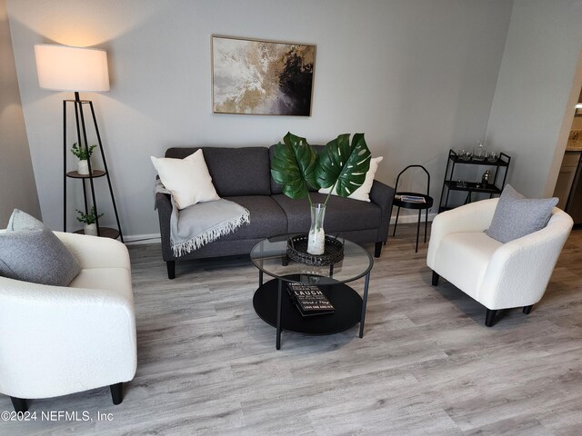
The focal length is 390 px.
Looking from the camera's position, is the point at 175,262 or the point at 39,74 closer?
the point at 39,74

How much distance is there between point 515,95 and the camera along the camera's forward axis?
4059mm

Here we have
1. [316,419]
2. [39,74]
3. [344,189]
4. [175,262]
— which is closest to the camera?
[316,419]

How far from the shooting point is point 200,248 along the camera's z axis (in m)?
2.91

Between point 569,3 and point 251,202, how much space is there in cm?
333

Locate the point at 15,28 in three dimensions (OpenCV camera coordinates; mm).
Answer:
(-1992, -1373, 2842)

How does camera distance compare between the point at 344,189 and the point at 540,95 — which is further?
the point at 540,95

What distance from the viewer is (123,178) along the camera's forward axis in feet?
11.2

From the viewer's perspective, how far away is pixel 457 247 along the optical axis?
2.65 m

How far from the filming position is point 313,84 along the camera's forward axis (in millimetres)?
3680

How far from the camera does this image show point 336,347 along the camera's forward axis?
88.9 inches

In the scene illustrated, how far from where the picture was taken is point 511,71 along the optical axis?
408 cm

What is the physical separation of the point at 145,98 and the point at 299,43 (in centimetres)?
143

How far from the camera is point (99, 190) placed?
11.1 feet

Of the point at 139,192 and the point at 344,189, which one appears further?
the point at 139,192

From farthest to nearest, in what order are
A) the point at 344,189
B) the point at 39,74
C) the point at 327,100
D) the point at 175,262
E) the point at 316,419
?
the point at 327,100
the point at 175,262
the point at 39,74
the point at 344,189
the point at 316,419

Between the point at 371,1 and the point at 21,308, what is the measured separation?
11.7 ft

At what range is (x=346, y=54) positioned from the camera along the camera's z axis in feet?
12.0

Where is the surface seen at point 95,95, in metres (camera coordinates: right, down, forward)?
(-1.57, -0.98, 3.14)

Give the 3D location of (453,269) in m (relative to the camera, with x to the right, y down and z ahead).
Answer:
(1.12, 0.35, 2.70)

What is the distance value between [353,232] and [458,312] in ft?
3.41

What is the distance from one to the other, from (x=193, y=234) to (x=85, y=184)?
1216 mm

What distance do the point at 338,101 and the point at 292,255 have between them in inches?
82.4
